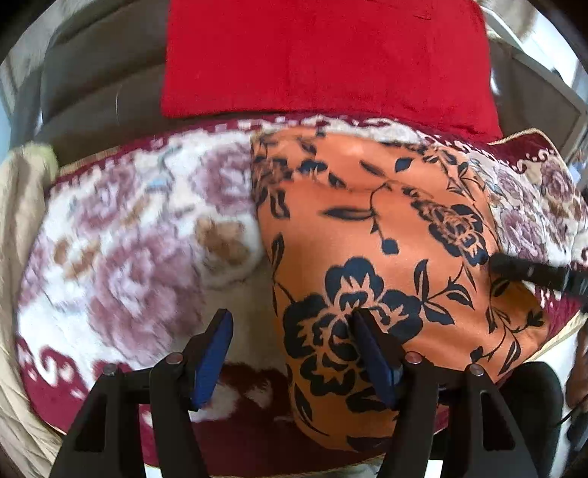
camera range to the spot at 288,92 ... 37cm
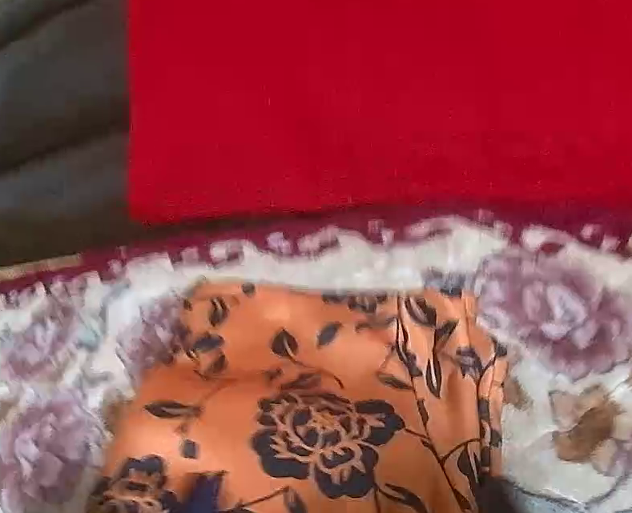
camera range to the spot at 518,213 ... 46cm
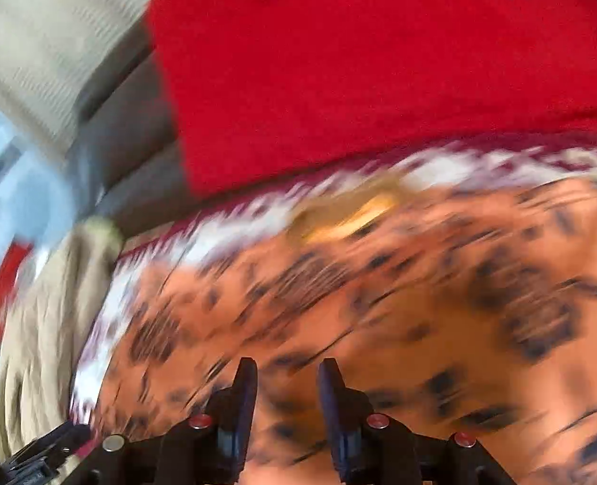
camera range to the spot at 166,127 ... 53cm
